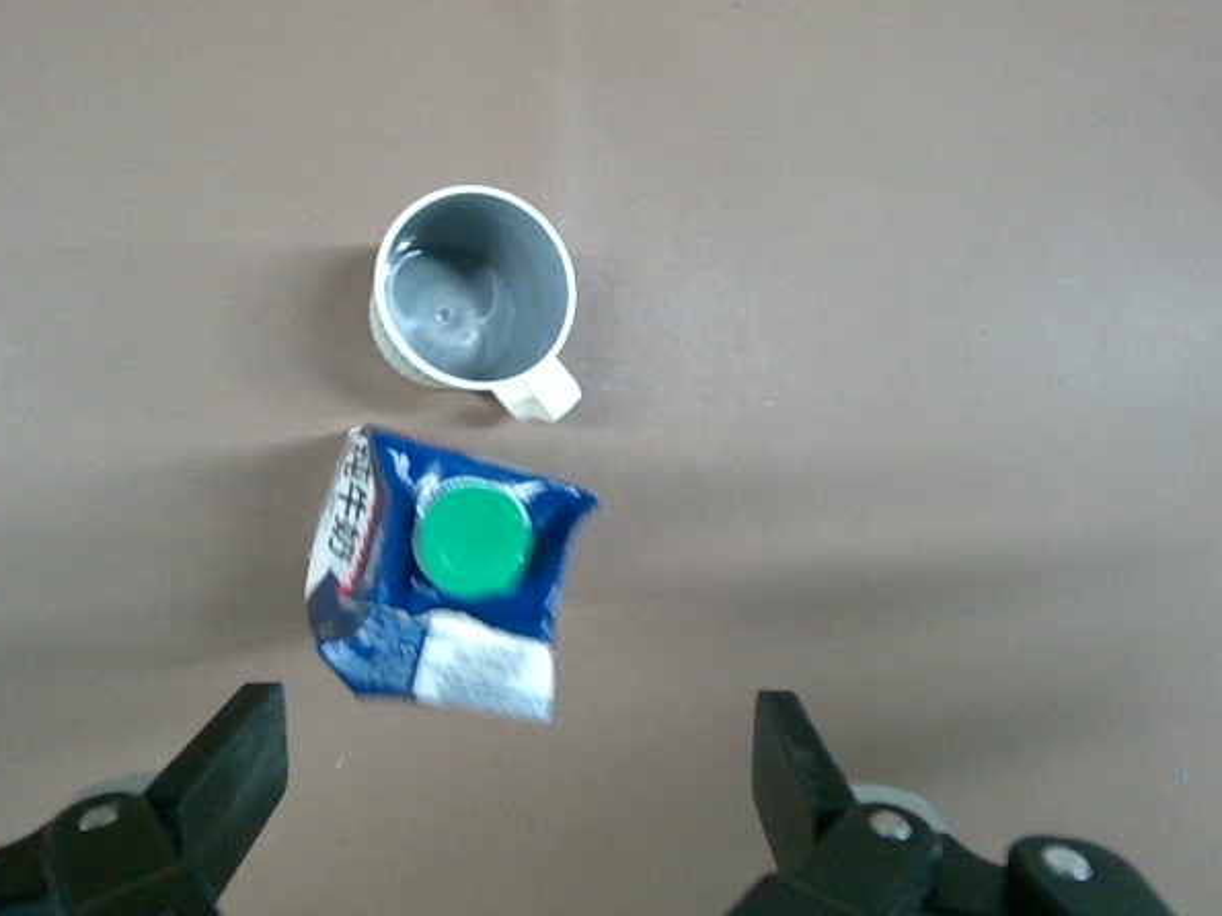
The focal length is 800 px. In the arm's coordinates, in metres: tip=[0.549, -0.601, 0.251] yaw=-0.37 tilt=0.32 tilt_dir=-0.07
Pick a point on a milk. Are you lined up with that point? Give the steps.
Milk: at (454, 576)
Where the gripper would land: (400, 559)
Error right in the image ≈ -0.007 m (measured parallel to the ground, though from here the point appears right of the landing spot)
Error up in the image ≈ 0.025 m (measured parallel to the ground, though from here the point appears below the landing spot)
Image right, in the arm's axes = (cos(yaw), sin(yaw)) = (cos(-0.37), sin(-0.37)) = (0.932, -0.362)
Image up, in the arm's axes = (-sin(yaw), cos(yaw)) = (0.362, 0.932)
Move = error right × image right + error up × image up = -0.007 × (0.932, -0.362) + 0.025 × (0.362, 0.932) = (0.003, 0.026) m
New position = tip + move = (0.549, -0.601) + (0.003, 0.026) = (0.552, -0.575) m
Length of the move = √(0.003² + 0.026²) = 0.026 m
Lined up (within 0.02 m)? 0.026 ≥ 0.02, so no
